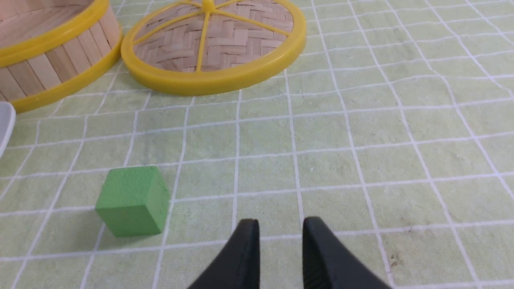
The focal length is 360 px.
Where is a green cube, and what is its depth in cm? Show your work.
Position in the image: (132, 201)
Endpoints: (95, 204), (169, 199)
Apparent size = sqrt((169 - 95)^2 + (204 - 199)^2) = 74 px
Physical size: about 5.3 cm
Distance = focal length * physical size / apparent size = 360 * 5.3 / 74 = 25.8 cm
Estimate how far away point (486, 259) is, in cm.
22.0
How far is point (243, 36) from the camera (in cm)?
40.2
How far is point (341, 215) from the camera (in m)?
0.25
